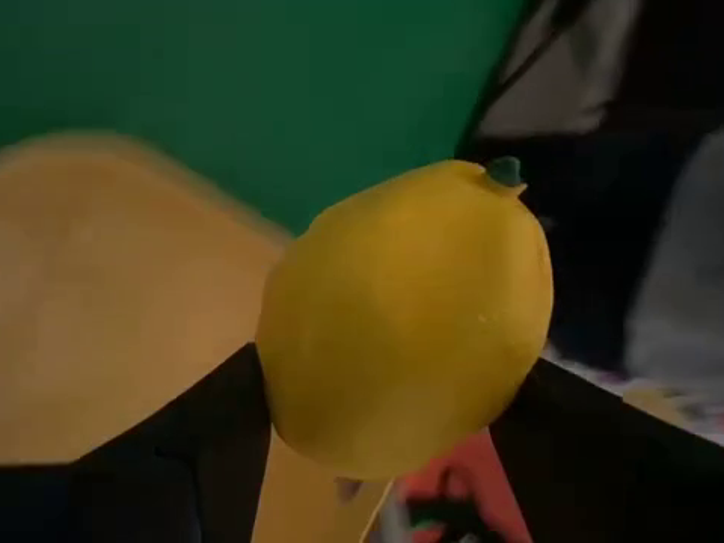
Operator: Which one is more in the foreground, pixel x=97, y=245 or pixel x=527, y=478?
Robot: pixel x=527, y=478
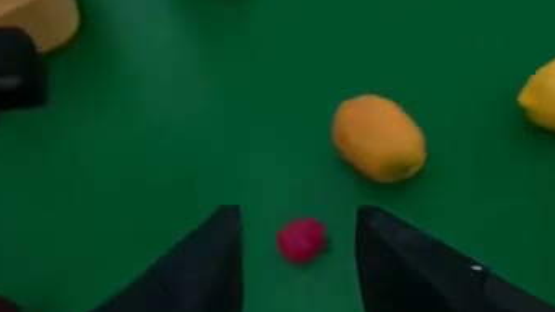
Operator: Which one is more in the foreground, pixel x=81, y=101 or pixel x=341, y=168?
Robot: pixel x=341, y=168
